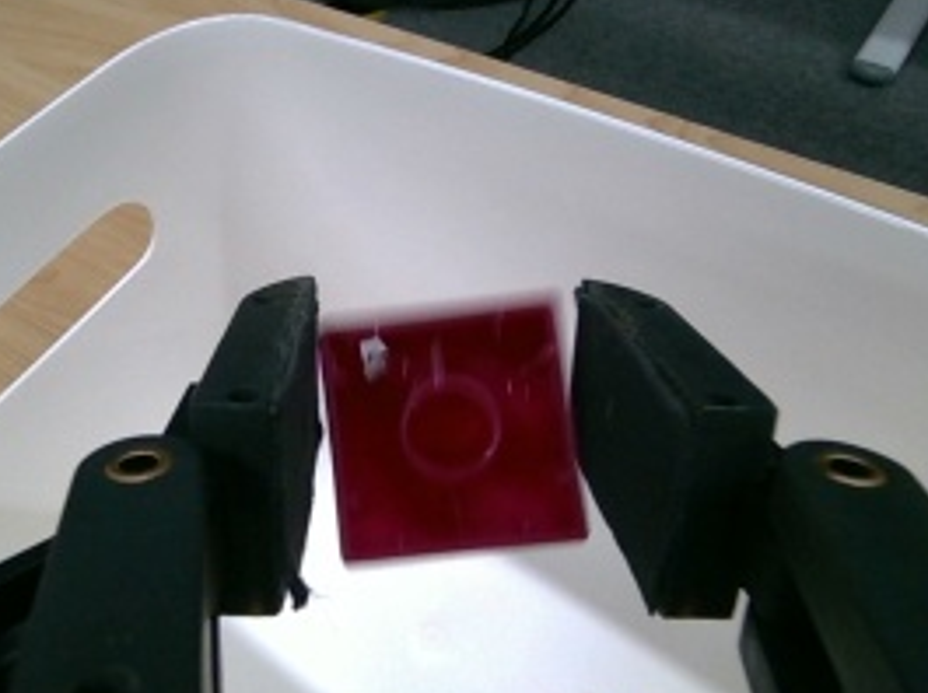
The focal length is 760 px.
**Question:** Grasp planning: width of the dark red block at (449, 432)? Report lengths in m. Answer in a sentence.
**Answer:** The breadth of the dark red block at (449, 432) is about 0.030 m.

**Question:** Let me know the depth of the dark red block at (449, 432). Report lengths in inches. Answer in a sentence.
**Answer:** In camera coordinates, the dark red block at (449, 432) has a depth of 3.8 in.

